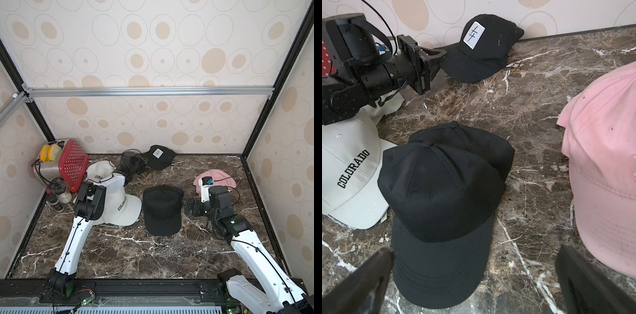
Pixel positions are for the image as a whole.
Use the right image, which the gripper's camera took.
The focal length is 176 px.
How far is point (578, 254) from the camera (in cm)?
8.5
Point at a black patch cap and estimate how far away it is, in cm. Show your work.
Location: (481, 52)
Edges: (463, 30), (502, 68)
Apparent size = sqrt((502 - 463)^2 + (68 - 30)^2) = 54 px
Actual size ≈ 12.6 cm
Depth = focal length * actual size / apparent size = 176 * 12.6 / 54 = 41.1 cm
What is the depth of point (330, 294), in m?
0.063
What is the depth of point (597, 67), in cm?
34.9
